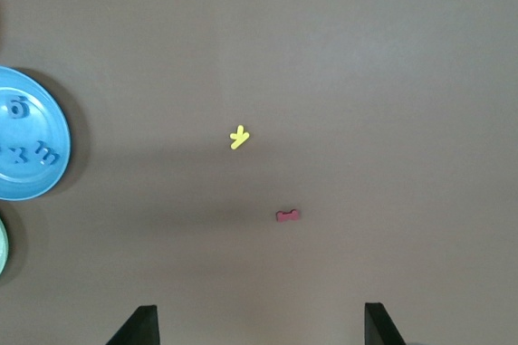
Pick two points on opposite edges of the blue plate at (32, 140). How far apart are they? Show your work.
Real span ≈ 17.5 cm
Edges: (31, 80), (31, 197)
Span in the image = 197 - 80 = 117 px
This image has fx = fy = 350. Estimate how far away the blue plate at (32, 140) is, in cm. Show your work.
Distance from the camera = focal length × real span / span in the image = 350 × 17.5 / 117 = 52.4 cm
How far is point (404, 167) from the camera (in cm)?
53.8
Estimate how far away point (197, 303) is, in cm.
60.3
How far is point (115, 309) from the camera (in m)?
0.609
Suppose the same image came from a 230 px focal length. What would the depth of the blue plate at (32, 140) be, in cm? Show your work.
Distance from the camera = focal length × real span / span in the image = 230 × 17.5 / 117 = 34.4 cm
